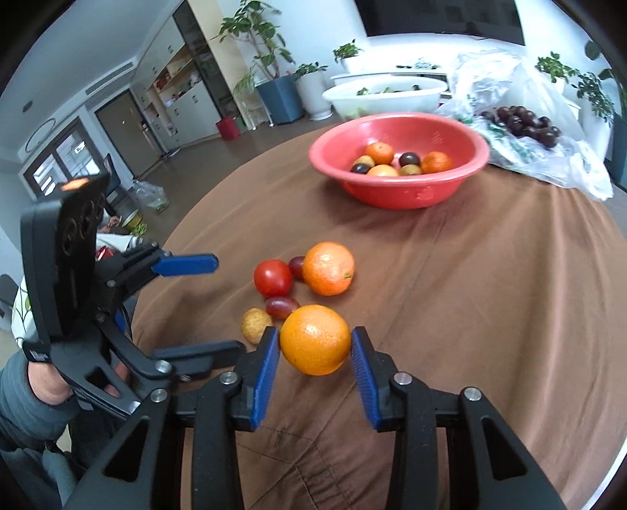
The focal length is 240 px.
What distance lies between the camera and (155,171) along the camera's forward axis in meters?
3.494

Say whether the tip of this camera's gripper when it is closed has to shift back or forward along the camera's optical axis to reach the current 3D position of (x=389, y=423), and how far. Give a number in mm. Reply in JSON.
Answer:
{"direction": "back", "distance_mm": 66}

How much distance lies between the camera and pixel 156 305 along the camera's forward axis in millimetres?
249

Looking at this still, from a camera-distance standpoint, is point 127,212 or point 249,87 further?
point 127,212

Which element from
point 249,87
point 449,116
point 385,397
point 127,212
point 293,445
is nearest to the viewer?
point 385,397

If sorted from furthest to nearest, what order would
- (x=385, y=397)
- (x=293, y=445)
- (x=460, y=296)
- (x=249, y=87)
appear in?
(x=249, y=87)
(x=460, y=296)
(x=293, y=445)
(x=385, y=397)

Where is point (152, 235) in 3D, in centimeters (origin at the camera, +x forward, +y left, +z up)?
(155.4, 126.6, 29.0)

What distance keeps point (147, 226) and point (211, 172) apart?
76.8cm

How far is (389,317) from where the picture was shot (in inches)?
6.32

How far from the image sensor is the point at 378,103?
0.916 feet

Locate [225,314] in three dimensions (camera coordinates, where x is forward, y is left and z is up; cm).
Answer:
(20.6, 8.1, -3.8)

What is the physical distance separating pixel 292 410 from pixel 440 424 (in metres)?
0.102

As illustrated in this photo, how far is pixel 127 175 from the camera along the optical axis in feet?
11.157

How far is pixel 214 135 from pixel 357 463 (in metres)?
4.007

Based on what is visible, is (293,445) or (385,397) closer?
(385,397)

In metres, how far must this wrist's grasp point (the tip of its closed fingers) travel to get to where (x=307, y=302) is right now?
0.062

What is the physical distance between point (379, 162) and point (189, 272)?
9.64 inches

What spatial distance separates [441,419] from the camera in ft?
0.206

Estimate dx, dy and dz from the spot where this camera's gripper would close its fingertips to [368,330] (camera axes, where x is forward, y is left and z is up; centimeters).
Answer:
(3.0, -3.6, -0.3)

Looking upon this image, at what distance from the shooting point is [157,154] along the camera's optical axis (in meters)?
4.030

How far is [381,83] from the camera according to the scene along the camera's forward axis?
391mm

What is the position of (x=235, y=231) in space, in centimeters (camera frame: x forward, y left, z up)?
(28.7, 9.9, 5.1)

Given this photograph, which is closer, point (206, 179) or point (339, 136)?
point (339, 136)

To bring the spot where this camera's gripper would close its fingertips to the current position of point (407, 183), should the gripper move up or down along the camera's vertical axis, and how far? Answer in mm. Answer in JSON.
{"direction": "up", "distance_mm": 103}

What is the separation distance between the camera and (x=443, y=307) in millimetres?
151

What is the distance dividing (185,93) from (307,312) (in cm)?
420.0

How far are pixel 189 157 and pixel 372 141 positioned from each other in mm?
3489
